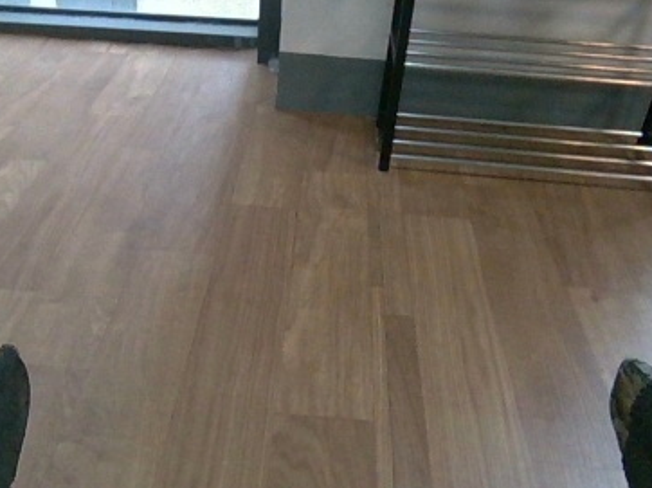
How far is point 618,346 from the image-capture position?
902 millimetres

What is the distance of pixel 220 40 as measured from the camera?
1.670m

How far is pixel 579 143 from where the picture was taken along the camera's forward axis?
1336 millimetres

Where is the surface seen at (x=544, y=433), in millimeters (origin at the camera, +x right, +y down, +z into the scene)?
(224, 195, 773)

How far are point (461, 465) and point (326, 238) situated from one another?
41.0 centimetres

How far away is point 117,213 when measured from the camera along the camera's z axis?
41.41 inches

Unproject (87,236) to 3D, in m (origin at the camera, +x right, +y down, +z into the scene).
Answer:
(-0.340, -0.010, 0.994)

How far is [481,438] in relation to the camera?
2.483 ft

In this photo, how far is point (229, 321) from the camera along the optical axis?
34.21 inches

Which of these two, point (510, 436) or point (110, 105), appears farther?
point (110, 105)

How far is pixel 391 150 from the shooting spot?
48.77 inches

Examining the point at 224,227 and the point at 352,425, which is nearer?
the point at 352,425

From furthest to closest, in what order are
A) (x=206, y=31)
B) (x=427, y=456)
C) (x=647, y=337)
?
1. (x=206, y=31)
2. (x=647, y=337)
3. (x=427, y=456)

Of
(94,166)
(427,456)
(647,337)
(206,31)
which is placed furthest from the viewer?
(206,31)

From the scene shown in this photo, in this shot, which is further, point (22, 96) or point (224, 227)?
point (22, 96)

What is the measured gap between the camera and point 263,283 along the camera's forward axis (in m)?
0.937

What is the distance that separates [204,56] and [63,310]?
949 millimetres

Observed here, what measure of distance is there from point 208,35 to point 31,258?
0.896m

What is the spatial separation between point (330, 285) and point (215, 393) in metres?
0.243

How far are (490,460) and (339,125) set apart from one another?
0.791 meters

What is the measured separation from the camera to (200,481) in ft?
2.223

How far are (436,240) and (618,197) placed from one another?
0.357 metres

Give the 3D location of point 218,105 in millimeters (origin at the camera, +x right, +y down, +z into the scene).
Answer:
(-215, -277, 1415)
